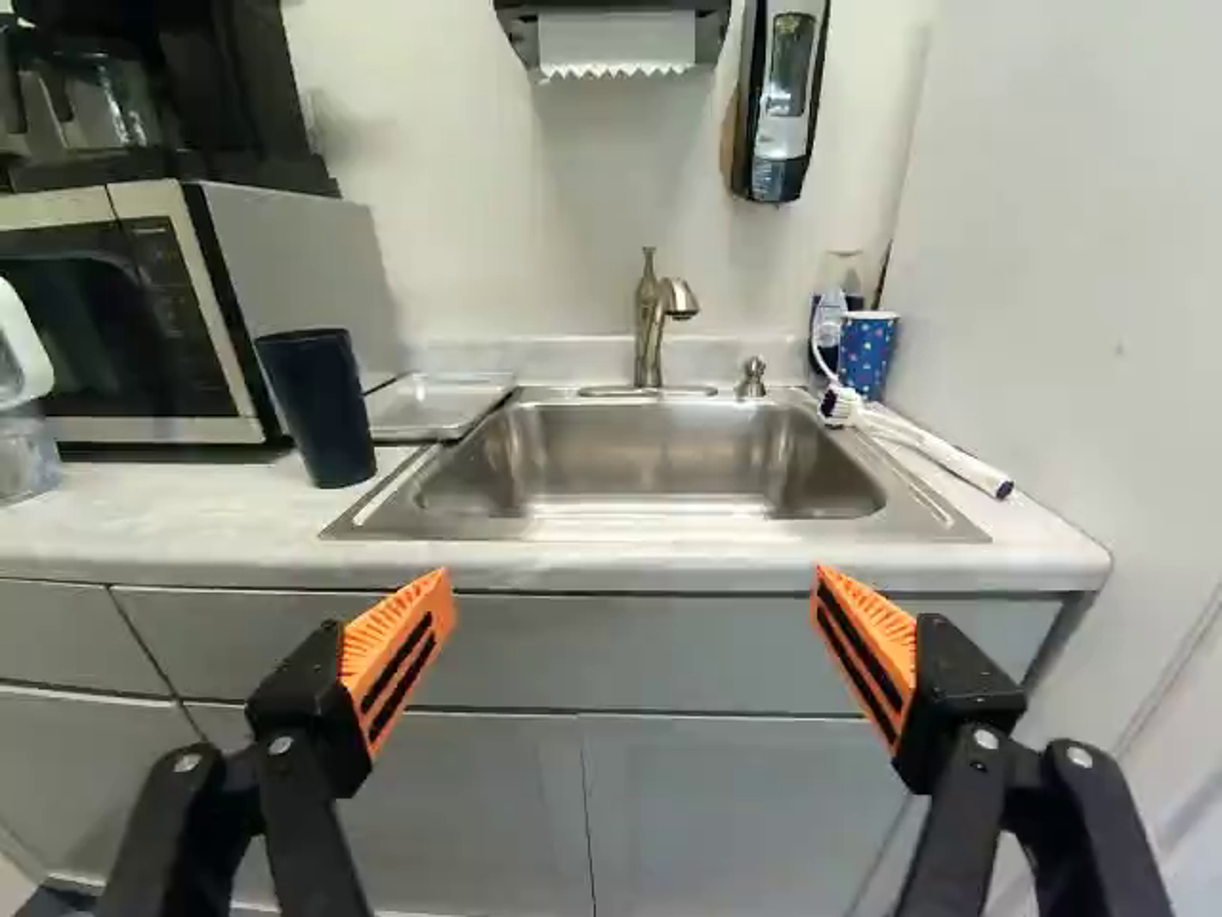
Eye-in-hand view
**If the dark cup near x=312, y=363 stays put, does the blue dotted cup near x=867, y=335 need a nudge closer to the camera or farther from the camera to meet it?**
closer

**Quick one: in the image, is the blue dotted cup near x=867, y=335 right of the dark cup near x=312, y=363 or left of it?**
right

**To end up at the brushed metal faucet, should the dark cup near x=312, y=363 be nudged left or right?**
right

